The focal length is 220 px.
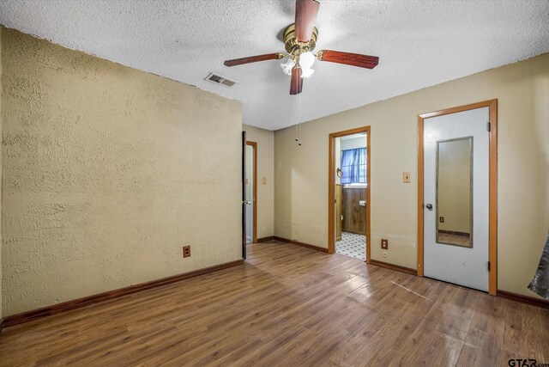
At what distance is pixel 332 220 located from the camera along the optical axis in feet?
13.1

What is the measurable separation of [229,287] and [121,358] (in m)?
1.21

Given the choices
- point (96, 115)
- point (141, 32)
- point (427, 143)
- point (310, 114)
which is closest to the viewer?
point (141, 32)

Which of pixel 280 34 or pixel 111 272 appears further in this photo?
pixel 111 272

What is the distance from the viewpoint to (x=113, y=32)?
1853 mm

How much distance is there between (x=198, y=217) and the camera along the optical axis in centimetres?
295

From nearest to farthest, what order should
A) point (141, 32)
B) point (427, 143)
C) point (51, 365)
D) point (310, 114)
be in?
point (51, 365)
point (141, 32)
point (427, 143)
point (310, 114)

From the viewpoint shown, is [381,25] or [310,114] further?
[310,114]

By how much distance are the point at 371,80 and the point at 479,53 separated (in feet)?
3.22

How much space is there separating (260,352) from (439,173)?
283cm

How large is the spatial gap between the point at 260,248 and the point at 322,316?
2.33 meters

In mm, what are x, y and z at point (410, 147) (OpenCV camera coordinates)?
(1862, -493, 3033)

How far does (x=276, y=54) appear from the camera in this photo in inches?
70.7

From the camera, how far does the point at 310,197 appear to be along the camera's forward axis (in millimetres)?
4332

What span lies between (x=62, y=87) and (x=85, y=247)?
152 cm

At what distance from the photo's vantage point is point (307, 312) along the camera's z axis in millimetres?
2072

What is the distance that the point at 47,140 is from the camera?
1.99 metres

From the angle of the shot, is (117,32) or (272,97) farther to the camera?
(272,97)

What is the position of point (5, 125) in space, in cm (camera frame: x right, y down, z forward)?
(-220, -47, 181)

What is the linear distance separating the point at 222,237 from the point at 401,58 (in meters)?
3.02

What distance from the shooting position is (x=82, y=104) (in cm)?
216

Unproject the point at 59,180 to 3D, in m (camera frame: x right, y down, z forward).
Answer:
(-1.97, -0.02, 2.03)

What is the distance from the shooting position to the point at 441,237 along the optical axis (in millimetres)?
2758
